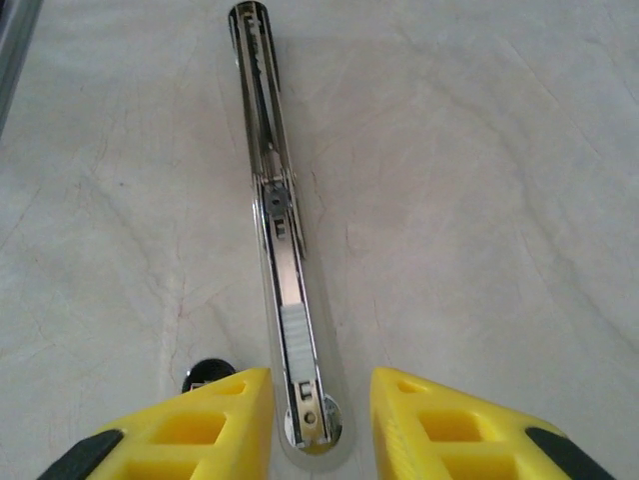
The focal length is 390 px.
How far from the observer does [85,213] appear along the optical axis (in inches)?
9.97

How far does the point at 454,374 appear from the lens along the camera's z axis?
0.195m

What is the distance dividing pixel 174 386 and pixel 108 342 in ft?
0.158

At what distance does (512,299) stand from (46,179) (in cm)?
30.3

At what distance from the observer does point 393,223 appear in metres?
0.227

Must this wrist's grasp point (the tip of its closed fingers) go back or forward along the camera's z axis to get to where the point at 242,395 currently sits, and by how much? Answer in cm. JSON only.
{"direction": "back", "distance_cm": 1.7}

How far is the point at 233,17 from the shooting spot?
0.265 meters

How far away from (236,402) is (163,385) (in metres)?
0.159

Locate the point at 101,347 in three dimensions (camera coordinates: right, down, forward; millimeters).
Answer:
(-121, 60, 220)

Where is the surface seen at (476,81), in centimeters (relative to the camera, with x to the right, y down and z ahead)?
(10.6, -10.5, 25.6)

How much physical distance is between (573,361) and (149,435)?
0.665 feet

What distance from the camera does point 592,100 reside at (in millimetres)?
242

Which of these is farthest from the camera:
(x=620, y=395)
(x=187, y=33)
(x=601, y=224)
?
(x=187, y=33)

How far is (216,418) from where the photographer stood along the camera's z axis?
0.230 ft

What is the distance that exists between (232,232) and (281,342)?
8.4cm

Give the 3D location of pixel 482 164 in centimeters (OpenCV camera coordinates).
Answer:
(10.1, -4.6, 23.5)

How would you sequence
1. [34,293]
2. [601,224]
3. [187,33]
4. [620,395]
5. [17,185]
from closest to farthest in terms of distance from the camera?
[620,395] → [601,224] → [34,293] → [17,185] → [187,33]

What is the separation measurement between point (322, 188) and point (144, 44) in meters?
0.193

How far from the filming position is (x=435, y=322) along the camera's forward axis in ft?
0.673

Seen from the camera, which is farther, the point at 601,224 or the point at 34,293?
the point at 34,293

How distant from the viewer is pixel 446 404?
71 millimetres

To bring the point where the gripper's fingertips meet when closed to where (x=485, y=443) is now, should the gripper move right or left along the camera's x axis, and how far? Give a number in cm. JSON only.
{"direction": "right", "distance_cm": 2.4}

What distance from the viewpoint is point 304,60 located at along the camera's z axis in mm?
279

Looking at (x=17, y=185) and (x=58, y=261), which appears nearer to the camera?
(x=58, y=261)

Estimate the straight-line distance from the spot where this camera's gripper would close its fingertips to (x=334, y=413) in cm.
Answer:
10.9

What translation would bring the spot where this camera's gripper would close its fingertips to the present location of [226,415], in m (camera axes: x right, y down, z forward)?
(-0.017, -0.004, -0.024)

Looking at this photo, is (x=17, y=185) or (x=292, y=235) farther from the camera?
(x=17, y=185)
